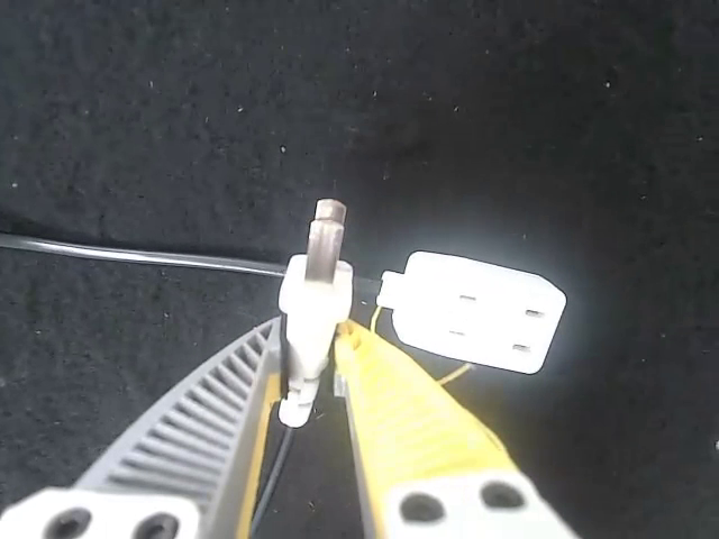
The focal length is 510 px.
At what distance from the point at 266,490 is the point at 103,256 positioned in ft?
0.33

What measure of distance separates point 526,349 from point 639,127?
0.268 feet

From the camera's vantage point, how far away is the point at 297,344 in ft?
0.40

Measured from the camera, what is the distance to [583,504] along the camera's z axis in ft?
0.65

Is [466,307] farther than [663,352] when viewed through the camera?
No

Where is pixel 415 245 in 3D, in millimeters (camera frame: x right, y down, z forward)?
(23, -6, 171)

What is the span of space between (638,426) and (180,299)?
173mm

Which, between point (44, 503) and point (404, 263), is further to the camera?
point (404, 263)

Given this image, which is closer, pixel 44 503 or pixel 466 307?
pixel 44 503

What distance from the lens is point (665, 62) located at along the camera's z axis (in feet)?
0.54

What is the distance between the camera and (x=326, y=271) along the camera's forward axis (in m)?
0.12

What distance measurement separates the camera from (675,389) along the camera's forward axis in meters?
0.19

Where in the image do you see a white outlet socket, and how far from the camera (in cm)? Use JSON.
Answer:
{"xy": [476, 311], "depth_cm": 15.9}

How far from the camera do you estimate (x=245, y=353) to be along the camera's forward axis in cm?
11.5

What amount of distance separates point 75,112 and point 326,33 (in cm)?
7.9

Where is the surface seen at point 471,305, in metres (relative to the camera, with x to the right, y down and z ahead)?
(0.039, 0.014, 0.159)

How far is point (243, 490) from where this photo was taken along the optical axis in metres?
0.09

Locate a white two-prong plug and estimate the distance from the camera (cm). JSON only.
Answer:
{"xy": [314, 294], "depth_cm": 11.6}

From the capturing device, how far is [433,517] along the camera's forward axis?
0.244ft
